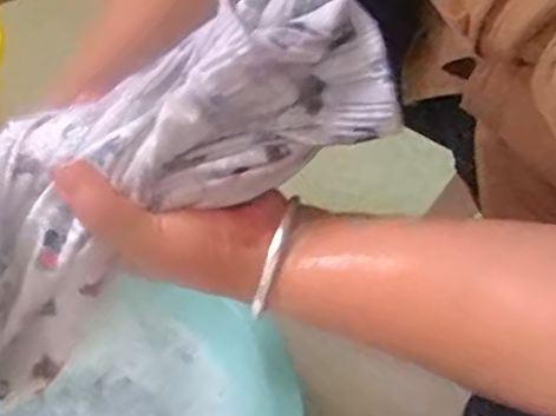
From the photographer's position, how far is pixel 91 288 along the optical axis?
0.339 meters

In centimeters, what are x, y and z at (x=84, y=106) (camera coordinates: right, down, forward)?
(-9.2, -4.8, 33.0)

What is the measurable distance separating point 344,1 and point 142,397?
470 millimetres

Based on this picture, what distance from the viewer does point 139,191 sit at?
0.323m

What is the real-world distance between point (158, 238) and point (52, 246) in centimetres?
5.2

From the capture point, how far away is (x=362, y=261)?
0.327 meters

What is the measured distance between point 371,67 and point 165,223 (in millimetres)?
116

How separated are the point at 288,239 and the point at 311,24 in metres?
0.101

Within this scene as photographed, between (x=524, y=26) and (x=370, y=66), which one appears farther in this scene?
(x=370, y=66)

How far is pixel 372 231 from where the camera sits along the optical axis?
1.095 feet

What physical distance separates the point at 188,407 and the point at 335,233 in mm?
384

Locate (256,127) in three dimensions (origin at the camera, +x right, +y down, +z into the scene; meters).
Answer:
(-0.010, -0.038, 0.337)

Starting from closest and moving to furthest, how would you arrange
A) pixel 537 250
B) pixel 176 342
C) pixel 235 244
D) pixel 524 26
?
pixel 524 26 < pixel 537 250 < pixel 235 244 < pixel 176 342

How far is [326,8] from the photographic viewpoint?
1.021 feet

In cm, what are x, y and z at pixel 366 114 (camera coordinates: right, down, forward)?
(3.9, -4.1, 31.9)

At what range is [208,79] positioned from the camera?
30.9 cm

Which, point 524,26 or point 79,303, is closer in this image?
point 524,26

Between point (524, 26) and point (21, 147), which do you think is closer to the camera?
point (524, 26)

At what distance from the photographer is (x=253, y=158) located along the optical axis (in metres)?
0.330

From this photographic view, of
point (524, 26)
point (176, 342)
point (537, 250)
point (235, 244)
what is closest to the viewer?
point (524, 26)

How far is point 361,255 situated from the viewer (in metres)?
0.327

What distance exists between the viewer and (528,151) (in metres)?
0.364

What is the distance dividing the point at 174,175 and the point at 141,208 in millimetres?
22
